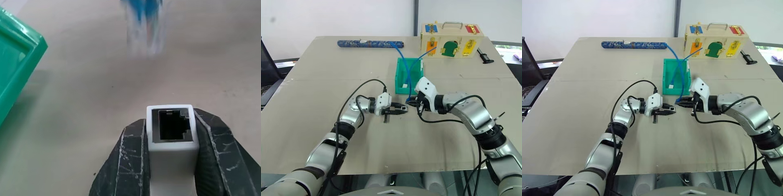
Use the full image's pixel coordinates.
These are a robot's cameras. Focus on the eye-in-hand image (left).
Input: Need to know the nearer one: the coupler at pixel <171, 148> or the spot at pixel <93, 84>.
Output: The coupler at pixel <171, 148>.
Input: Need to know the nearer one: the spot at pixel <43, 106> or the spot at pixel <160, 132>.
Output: The spot at pixel <160, 132>.
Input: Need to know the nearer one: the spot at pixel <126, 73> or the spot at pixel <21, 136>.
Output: The spot at pixel <21, 136>.
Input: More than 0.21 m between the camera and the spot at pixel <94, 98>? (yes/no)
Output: No.
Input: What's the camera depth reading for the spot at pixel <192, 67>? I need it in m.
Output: Approx. 0.144 m.
